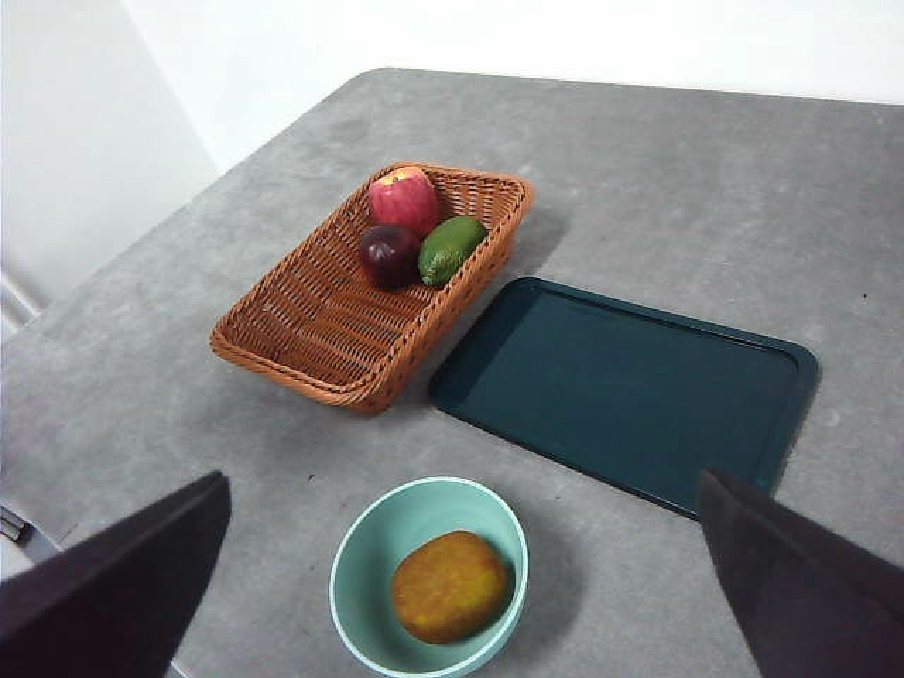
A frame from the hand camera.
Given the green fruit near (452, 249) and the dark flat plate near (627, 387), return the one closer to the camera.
dark flat plate
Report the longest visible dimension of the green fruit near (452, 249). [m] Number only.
0.076
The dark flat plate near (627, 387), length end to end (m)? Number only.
0.271
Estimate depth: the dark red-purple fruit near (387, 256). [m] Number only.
0.590
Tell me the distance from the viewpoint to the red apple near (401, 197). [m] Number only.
0.622
